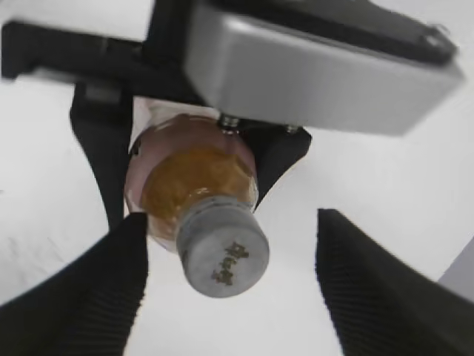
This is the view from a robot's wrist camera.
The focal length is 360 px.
How much distance separates the camera from the cap at 223,256?
12 cm

